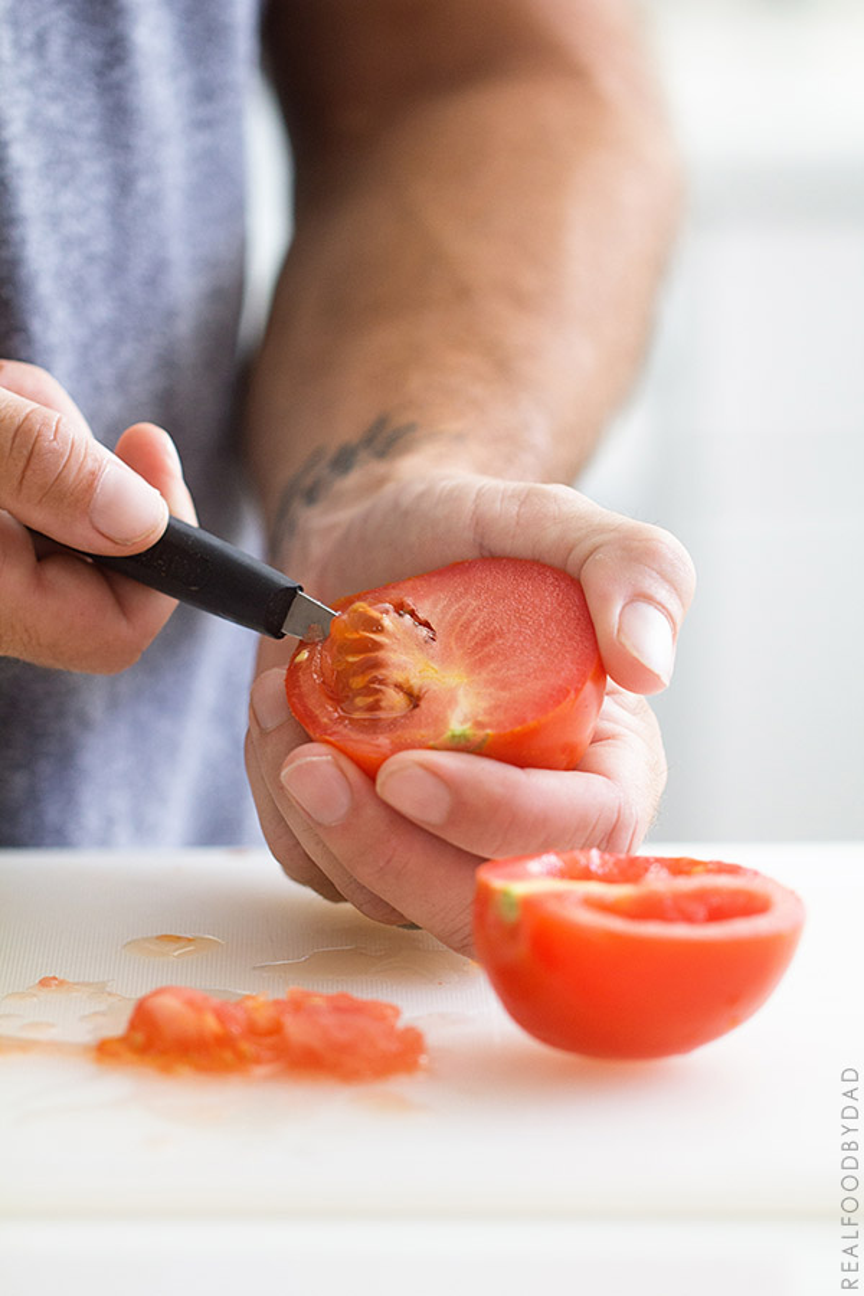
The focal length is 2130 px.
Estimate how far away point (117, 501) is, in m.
0.545
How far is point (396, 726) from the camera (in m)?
0.529
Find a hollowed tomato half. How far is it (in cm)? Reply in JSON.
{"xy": [632, 948], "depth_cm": 46.2}
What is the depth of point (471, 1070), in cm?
48.7
